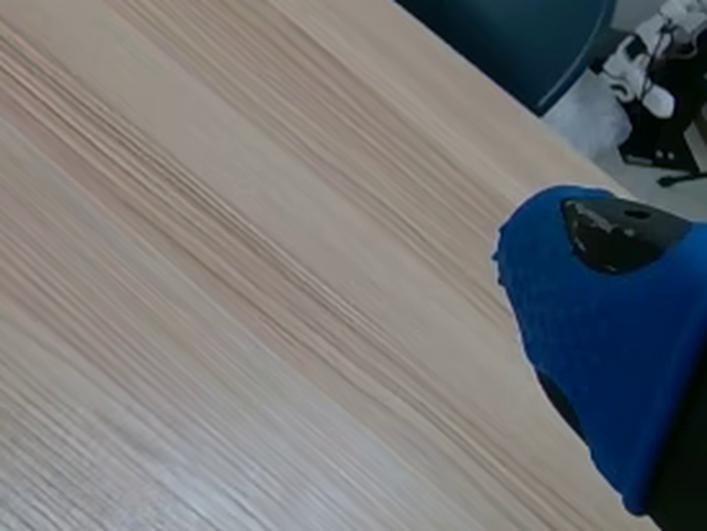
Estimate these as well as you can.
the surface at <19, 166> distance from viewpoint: 15.6 inches
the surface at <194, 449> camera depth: 15.0 inches
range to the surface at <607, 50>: 75.6 inches
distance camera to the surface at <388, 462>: 16.8 inches
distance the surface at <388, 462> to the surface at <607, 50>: 64.2 inches
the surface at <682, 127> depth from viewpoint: 78.8 inches
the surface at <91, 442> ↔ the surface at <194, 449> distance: 1.6 inches
